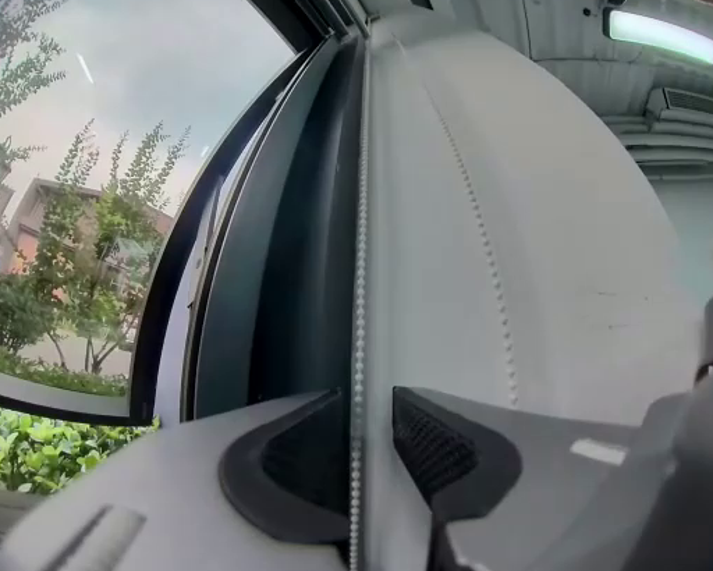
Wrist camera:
Measured from the camera, the spot at (263, 128) is 155mm away.
The estimated depth of the spot at (254, 226) from the camera is 126mm.
The depth of the spot at (180, 217) is 214mm.
The spot at (245, 119) sits 250mm from the camera.
Between the spot at (234, 131) and the spot at (226, 389), the one that lies farther from the camera is the spot at (234, 131).
